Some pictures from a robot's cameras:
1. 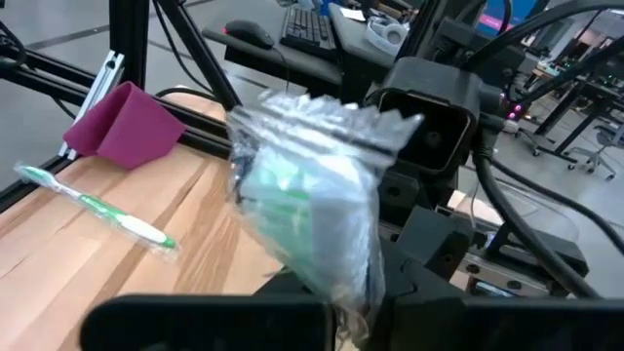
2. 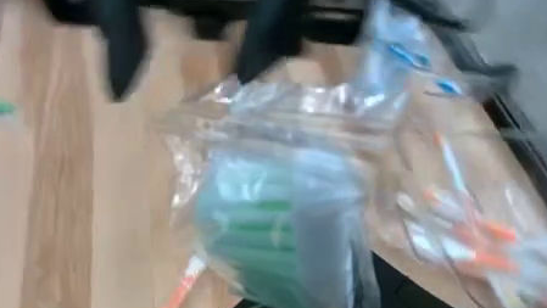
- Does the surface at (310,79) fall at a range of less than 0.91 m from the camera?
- yes
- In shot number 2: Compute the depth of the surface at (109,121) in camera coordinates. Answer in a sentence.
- It's about 0.388 m away.
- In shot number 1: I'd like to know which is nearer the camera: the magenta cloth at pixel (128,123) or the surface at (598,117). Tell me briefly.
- Going with the magenta cloth at pixel (128,123).
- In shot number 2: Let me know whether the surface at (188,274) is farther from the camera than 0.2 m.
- yes
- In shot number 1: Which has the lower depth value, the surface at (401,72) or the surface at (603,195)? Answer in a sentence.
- The surface at (401,72) is the nearer one.
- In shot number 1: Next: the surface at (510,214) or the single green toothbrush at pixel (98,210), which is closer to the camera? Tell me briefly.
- Closer: the surface at (510,214)
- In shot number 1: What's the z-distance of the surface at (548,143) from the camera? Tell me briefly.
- Maybe 4.400 m.
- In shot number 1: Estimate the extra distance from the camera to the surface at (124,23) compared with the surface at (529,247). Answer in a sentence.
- The gap is 0.256 m.
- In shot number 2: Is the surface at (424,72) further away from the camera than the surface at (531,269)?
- yes
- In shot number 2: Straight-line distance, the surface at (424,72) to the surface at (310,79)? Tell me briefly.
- Roughly 0.168 m.
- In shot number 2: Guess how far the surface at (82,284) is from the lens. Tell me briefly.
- 0.293 m.
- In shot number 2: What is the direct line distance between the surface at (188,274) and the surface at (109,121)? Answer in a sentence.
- The distance is about 0.173 m.
